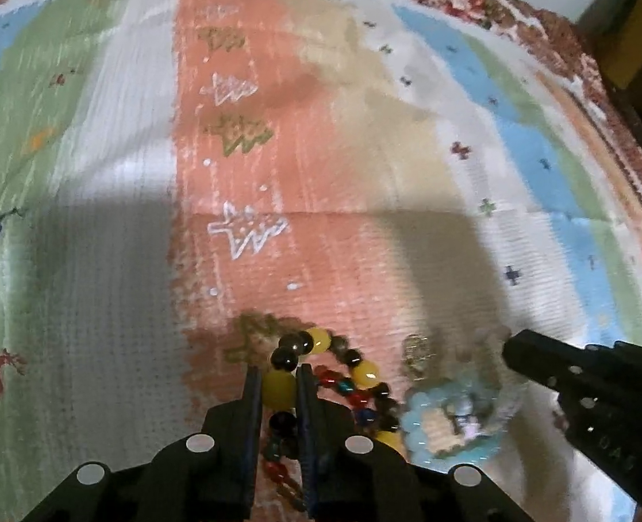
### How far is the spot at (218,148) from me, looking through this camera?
20 centimetres.

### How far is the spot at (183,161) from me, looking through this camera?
19 centimetres.

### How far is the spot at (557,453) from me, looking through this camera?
18 centimetres.

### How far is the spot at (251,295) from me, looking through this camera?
17 centimetres.

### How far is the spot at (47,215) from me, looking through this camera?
14 centimetres.

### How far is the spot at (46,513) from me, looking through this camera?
4 centimetres.

